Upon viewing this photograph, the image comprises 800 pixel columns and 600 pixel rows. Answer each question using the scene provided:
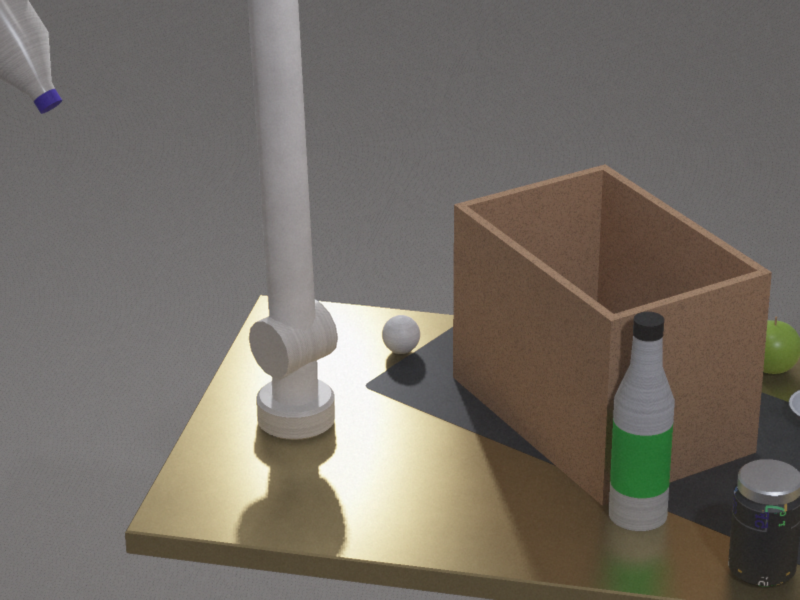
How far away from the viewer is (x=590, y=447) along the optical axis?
2.239 meters

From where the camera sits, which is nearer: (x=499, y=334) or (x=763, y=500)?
(x=763, y=500)

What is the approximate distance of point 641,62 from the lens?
5502 millimetres

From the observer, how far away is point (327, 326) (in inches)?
91.95

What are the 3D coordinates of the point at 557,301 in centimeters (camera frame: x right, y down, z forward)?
(16.1, 0.2, 222.4)

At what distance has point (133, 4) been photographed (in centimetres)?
587.7

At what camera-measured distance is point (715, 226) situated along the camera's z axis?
15.420 feet

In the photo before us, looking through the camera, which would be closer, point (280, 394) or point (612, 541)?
point (612, 541)

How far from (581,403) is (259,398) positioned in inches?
14.50

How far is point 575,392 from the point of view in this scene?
2238 millimetres

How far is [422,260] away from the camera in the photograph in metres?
4.571

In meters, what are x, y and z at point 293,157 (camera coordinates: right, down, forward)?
(-0.109, -0.146, 2.225)

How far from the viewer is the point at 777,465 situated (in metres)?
2.109

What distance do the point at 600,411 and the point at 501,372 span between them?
193 millimetres

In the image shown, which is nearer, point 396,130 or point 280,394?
point 280,394

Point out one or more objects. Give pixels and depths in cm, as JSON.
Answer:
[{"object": "bottle", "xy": [642, 432], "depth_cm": 215.0}]

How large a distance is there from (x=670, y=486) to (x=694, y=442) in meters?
0.053

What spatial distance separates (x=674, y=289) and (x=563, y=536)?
0.335m
